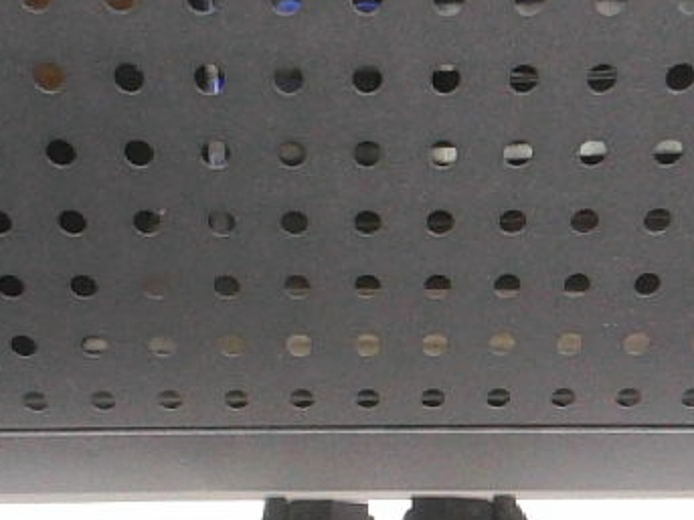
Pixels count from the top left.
Find the distance between point (130, 470) and the camera. Measure in inches. Tell me briefly. Somewhere near 9.9 in.
Find the distance between point (577, 349) and the camera. Measure in inches. Tell me briefly. Somewhere near 9.2 in.
Find the distance between point (158, 322) and the camera. Measure in inches. Tell me briefly. Somewhere near 9.1 in.
Find the distance between point (622, 383) and the camera. Measure in inches. Tell me briefly. Somewhere near 9.3 in.
Find the distance between point (300, 108) and the camera. Measure in inches. Tell me briefly. Somewhere near 8.2 in.
